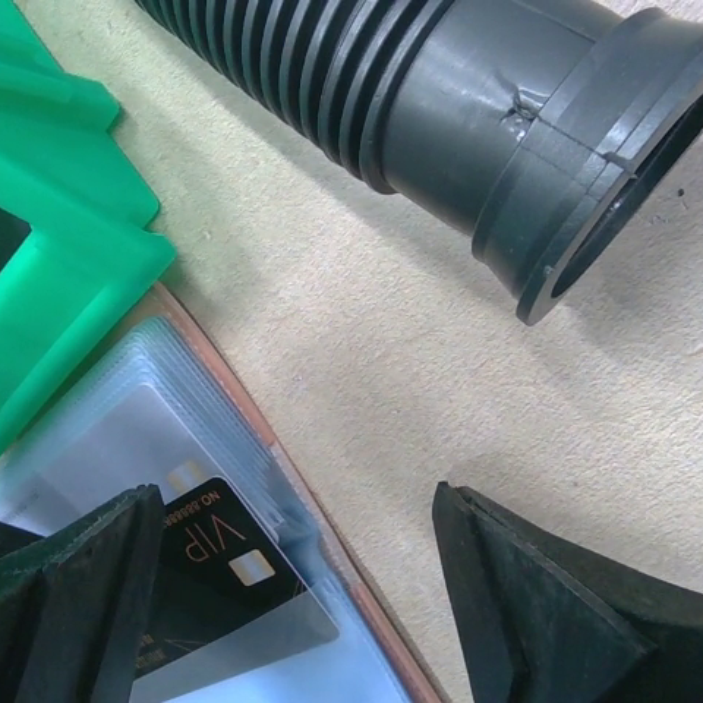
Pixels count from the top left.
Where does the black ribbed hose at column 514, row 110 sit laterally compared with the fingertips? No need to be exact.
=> Right 3 cm.
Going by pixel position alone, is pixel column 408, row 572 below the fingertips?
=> Yes.
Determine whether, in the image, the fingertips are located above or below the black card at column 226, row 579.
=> Above.
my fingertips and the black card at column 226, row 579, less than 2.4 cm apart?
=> No.
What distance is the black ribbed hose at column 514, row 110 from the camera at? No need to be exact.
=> ~9 cm.
